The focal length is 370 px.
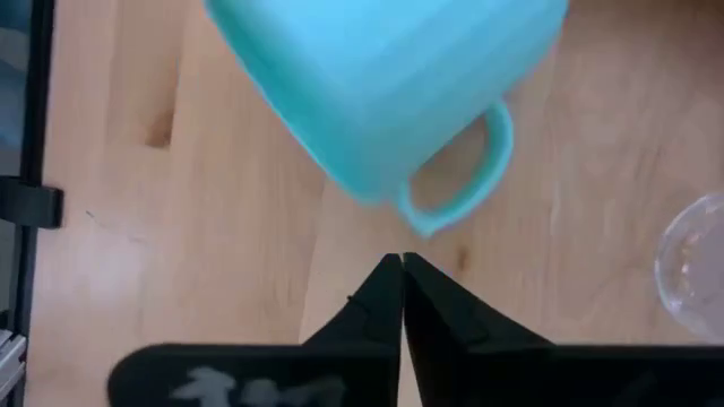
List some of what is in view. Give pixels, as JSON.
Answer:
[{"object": "small clear glass", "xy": [696, 260]}]

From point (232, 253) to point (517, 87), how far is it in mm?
161

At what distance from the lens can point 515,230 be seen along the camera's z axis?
161 millimetres

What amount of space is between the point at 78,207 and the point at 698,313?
317mm

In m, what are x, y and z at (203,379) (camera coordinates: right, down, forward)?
(-0.016, 0.017, 0.035)

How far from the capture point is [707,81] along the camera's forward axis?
142 mm

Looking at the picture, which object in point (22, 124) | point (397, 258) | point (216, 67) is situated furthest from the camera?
point (22, 124)

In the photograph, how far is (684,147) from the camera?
0.144 metres

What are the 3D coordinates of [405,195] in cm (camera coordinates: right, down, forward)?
(2.0, -0.5, 17.1)

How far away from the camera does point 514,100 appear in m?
0.158

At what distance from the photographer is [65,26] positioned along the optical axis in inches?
8.36

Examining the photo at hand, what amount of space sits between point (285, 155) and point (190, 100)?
0.207 feet

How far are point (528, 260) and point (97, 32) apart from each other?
261mm

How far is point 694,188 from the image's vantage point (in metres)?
0.144

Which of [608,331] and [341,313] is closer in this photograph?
[341,313]

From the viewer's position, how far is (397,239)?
17.4cm

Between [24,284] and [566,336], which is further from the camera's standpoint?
[24,284]

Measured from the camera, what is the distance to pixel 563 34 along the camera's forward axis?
15.2 cm
